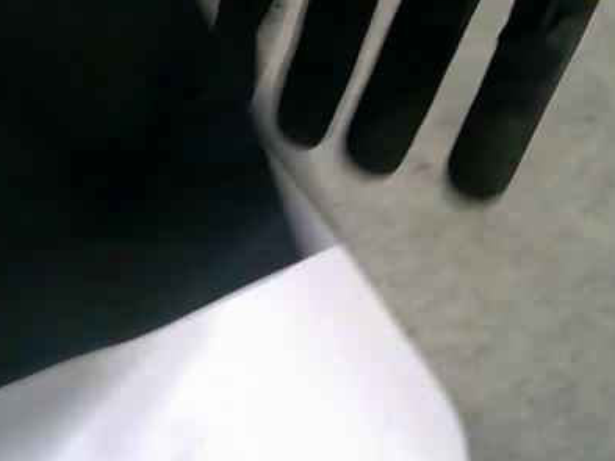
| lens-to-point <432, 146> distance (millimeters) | 572 |
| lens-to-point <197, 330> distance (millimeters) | 300 |
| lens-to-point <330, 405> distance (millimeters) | 384 |
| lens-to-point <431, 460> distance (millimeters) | 488 |
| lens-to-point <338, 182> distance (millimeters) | 598 |
